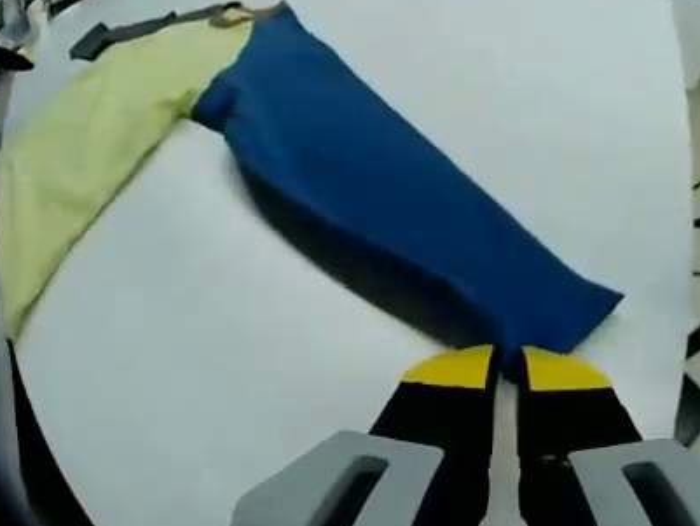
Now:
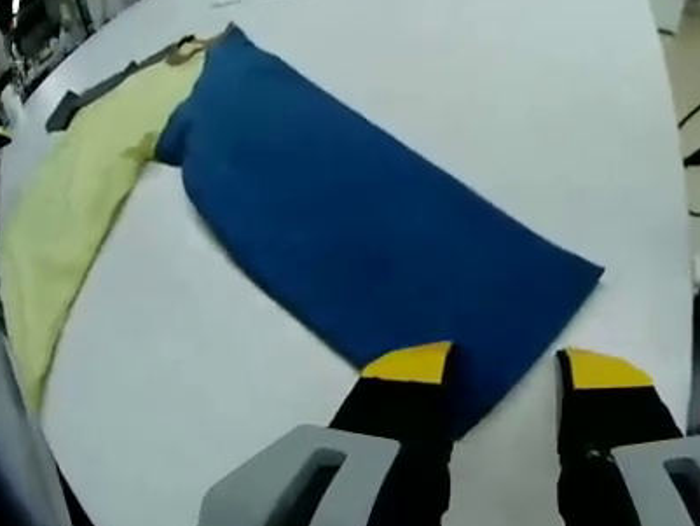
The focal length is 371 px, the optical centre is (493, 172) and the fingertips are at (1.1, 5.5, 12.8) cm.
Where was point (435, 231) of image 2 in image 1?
[471, 242]
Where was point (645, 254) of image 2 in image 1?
[649, 297]
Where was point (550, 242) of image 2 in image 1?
[572, 269]
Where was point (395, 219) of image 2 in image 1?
[435, 225]
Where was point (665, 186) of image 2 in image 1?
[672, 241]
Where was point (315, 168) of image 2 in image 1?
[361, 164]
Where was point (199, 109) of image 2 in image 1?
[245, 79]
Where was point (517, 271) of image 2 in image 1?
[541, 291]
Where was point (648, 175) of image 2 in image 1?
[661, 229]
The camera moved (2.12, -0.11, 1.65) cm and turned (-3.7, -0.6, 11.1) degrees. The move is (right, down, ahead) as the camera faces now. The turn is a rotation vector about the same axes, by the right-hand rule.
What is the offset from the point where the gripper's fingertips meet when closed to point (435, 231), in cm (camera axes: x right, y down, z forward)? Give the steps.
Same point in image 1: (471, 242)
Lens distortion: small
With the camera's turn undone = (471, 242) rotated by (3.7, 0.6, -11.1) degrees = (487, 220)
Parallax in x = 487 − 435 = 52 px
Pixels from centre = 487 − 493 = -6 px
Depth = (focal length × move right − pixels from centre × move ahead) ÷ parallax = (371 × 2.12 − (-6) × 1.65) ÷ 52 = (786.52 − (-9.9)) ÷ 52 = 796.42 ÷ 52 = 15.3 cm
Right of the camera = (x − centre x) × depth ÷ focal length = (435 − 493) × 15.3 ÷ 371 = -2.4 cm
Down from the camera = (y − centre y) × depth ÷ focal length = (231 − 172) × 15.3 ÷ 371 = 2.4 cm
From the fingertips = (right, down, depth) − fingertips = (-2.4, 2.4, 15.3) − (1.1, 5.5, 12.8) = (-3.5, -3.1, 2.5) cm
Between the fingers? no
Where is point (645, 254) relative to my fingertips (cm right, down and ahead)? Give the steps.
Same point in image 1: (649, 297)
Lens distortion: too large to triangulate
Estimated depth ≈ 14.2 cm
Right of the camera ≈ 6.3 cm
Down from the camera ≈ 3.4 cm
From the fingertips = (right, down, depth) − fingertips = (6.3, 3.4, 14.2) − (1.1, 5.5, 12.8) = (5.2, -2.1, 1.4) cm
Between the fingers? no
